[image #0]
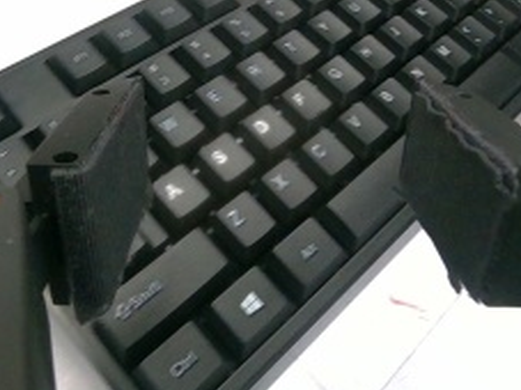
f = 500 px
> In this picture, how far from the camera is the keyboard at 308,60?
181 mm
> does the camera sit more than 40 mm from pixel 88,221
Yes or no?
Yes
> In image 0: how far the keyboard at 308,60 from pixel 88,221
124 mm
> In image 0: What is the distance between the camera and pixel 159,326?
133 mm
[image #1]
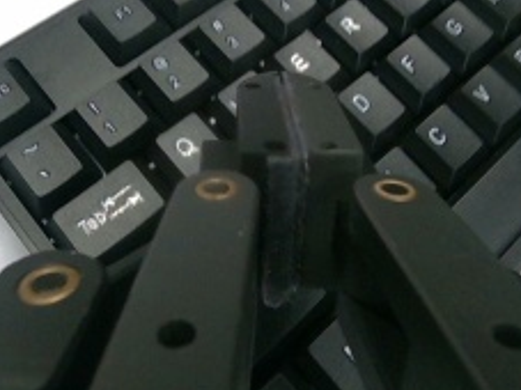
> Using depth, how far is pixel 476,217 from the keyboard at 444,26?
53 mm
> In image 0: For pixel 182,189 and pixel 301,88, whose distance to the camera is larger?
Pixel 301,88
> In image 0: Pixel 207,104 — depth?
164 mm
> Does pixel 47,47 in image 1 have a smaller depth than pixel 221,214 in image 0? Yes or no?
Yes
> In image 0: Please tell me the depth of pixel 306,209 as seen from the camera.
158 mm
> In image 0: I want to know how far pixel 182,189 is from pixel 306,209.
39 mm
